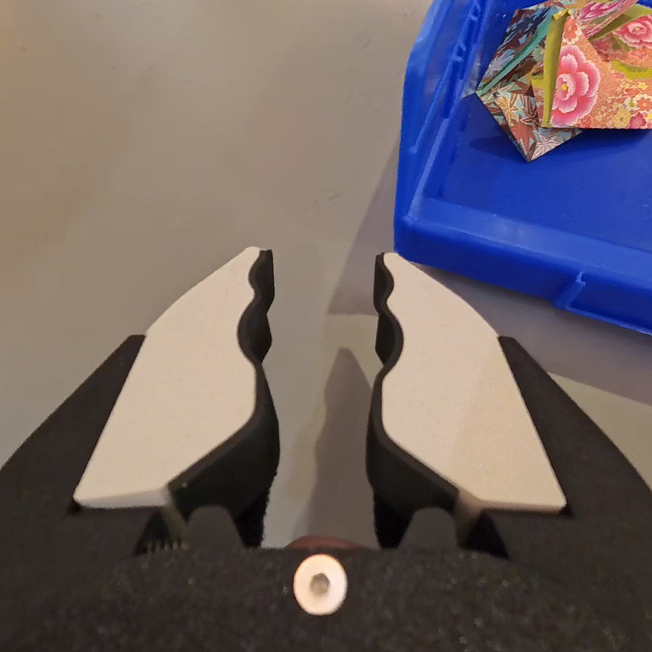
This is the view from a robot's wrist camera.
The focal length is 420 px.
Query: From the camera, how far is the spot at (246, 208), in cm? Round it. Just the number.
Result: 22
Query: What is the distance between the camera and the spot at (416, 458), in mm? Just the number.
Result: 70
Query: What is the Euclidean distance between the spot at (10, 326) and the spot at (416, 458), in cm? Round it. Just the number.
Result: 21
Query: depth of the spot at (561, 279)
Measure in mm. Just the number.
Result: 147
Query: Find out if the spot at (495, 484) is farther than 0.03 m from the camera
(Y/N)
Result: Y
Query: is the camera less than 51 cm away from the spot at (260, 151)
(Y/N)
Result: Y
